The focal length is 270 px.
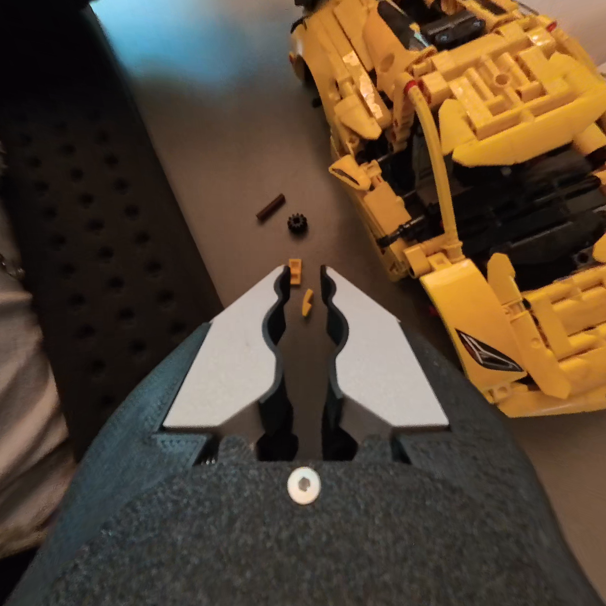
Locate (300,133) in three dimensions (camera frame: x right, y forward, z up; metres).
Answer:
(-0.002, 0.197, 0.124)

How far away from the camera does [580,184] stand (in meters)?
0.123

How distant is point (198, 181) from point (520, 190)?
19.9 centimetres

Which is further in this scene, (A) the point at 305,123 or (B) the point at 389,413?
(A) the point at 305,123

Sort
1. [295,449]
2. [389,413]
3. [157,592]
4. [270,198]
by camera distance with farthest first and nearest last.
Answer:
[270,198] > [295,449] > [389,413] > [157,592]

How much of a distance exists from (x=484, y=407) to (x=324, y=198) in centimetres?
15.7

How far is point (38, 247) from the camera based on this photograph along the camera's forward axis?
0.175 meters

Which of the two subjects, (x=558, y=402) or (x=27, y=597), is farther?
(x=558, y=402)

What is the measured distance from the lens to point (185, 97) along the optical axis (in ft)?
0.707

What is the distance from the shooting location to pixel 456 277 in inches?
4.72

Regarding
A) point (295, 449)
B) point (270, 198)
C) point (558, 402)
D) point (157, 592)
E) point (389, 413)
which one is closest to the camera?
point (157, 592)

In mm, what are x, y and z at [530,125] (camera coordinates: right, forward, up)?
(92, 106, 72)

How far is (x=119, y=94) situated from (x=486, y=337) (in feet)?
0.955

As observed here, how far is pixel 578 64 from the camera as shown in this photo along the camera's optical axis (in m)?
0.109

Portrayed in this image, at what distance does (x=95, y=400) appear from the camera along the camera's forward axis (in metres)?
0.154

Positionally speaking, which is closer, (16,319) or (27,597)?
(27,597)

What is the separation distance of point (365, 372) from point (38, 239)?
0.218 metres

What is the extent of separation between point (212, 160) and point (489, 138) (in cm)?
17.6

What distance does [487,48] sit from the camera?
0.115m

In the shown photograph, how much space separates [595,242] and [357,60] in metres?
0.149

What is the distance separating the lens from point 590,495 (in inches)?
5.40

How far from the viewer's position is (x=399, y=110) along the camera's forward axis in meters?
0.128

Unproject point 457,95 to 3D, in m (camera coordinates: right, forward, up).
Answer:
(0.066, 0.113, 0.089)
